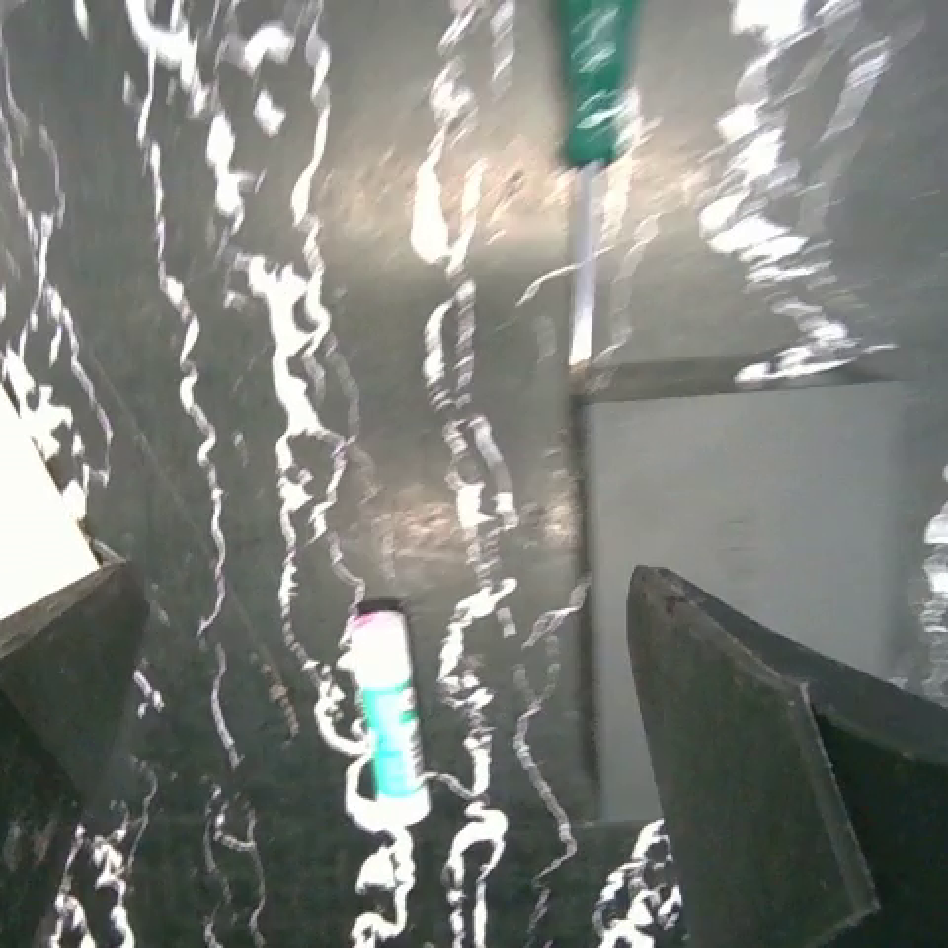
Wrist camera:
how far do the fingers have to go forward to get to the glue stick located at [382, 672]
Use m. About 0.068 meters along the axis.
